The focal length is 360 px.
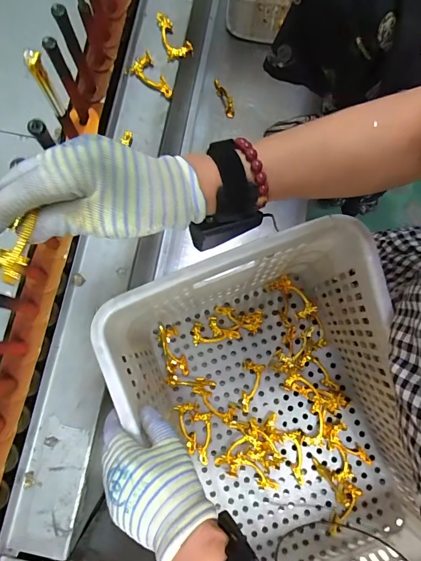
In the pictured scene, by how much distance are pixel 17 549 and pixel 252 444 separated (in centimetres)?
36.7

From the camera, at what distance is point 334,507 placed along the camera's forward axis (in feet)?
2.040

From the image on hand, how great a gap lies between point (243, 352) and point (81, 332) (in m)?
0.295

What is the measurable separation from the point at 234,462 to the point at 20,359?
39.3 cm

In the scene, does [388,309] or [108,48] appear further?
[108,48]

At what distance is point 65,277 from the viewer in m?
0.557

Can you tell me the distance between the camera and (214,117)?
2.519 ft

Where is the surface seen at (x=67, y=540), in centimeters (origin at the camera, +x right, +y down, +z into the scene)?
(-18.6, 33.8, 46.9)

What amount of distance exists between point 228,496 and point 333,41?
73.1 centimetres

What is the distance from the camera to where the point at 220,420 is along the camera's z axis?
25.64 inches

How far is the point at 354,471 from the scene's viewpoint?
0.634 metres

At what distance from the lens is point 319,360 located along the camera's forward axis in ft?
2.183

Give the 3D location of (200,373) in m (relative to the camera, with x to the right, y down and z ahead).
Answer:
(-0.019, 0.171, 0.665)

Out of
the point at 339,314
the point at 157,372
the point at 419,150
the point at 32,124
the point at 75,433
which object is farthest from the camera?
the point at 157,372

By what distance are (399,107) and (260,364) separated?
0.480 meters

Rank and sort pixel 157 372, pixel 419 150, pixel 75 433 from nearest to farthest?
pixel 419 150, pixel 75 433, pixel 157 372

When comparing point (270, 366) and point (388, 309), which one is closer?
point (388, 309)

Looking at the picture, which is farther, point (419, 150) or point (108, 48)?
point (108, 48)

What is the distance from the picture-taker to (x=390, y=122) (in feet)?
0.955

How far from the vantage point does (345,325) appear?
1.825 feet

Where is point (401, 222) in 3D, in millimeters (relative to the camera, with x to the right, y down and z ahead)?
(338, -103, 640)

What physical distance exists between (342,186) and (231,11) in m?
0.690

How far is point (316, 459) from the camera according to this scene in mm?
640
